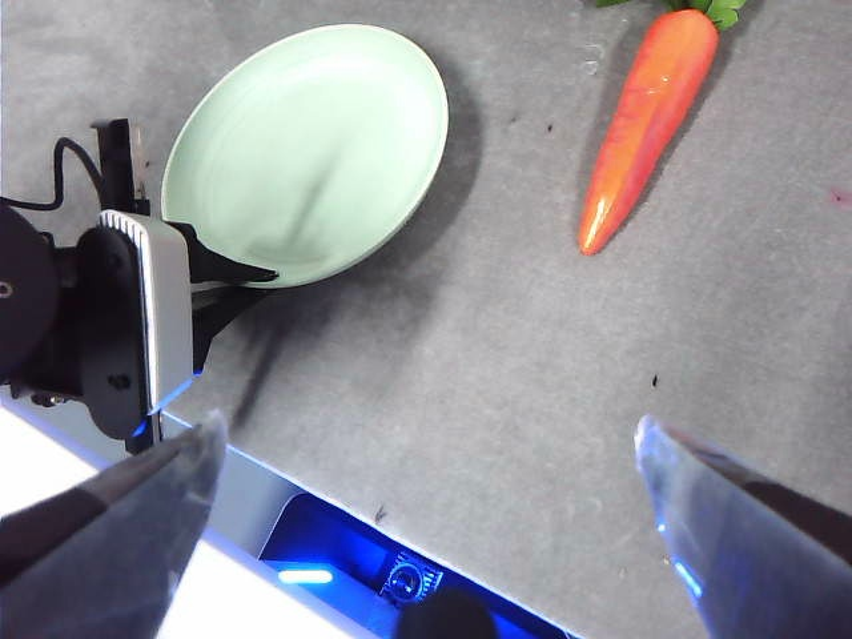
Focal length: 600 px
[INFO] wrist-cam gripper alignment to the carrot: 0.11 m to the right and 0.05 m up
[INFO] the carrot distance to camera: 0.32 m
